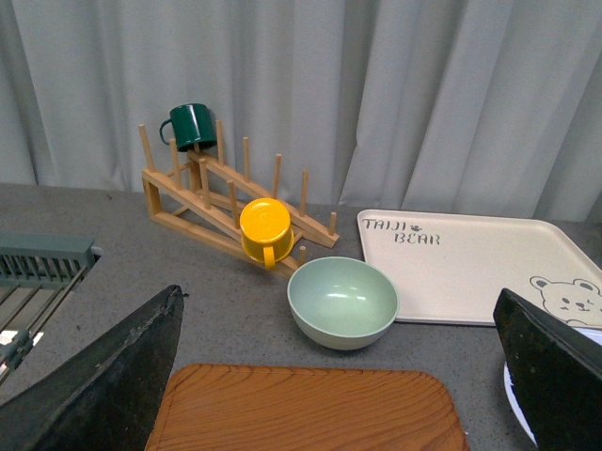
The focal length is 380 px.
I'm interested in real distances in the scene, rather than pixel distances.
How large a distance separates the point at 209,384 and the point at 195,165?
0.43m

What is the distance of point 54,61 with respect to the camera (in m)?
0.61

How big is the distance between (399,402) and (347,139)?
0.46m

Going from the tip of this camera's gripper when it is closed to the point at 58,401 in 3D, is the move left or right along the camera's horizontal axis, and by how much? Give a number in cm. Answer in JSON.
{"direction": "left", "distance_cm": 5.0}

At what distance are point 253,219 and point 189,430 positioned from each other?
0.25 m

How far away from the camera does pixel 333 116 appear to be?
64.9cm

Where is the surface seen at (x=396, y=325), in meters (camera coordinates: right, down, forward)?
(0.128, 0.125, 0.497)

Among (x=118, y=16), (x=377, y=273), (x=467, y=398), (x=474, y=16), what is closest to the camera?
(x=467, y=398)

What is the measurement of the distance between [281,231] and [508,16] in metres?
0.46

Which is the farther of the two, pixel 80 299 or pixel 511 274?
pixel 511 274

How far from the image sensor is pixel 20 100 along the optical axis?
26.27 inches

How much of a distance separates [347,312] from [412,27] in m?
0.44

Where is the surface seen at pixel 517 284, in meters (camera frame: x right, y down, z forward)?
(0.339, 0.082, 0.580)

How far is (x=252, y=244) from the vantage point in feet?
1.63

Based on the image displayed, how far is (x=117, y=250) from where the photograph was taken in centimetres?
59.9

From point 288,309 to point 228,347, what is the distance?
9.8 cm

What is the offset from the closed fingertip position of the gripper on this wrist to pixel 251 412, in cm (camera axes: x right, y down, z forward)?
(-5.9, 16.3, 27.0)

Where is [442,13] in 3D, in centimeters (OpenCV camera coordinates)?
(21.9, -33.5, 57.2)

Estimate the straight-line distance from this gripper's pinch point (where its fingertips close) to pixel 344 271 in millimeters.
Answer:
418

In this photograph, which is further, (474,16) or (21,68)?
(21,68)

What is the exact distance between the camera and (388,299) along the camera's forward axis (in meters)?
0.47

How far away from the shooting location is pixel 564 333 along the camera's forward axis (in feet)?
0.26

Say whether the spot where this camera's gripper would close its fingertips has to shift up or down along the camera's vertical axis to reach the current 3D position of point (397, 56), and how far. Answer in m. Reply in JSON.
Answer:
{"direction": "up", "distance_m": 0.293}

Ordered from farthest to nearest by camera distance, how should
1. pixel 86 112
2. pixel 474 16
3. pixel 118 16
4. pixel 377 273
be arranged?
pixel 86 112 → pixel 118 16 → pixel 474 16 → pixel 377 273

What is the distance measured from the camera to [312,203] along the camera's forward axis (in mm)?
748

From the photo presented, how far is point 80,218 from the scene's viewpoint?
0.67 meters

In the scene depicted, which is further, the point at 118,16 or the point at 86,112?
the point at 86,112
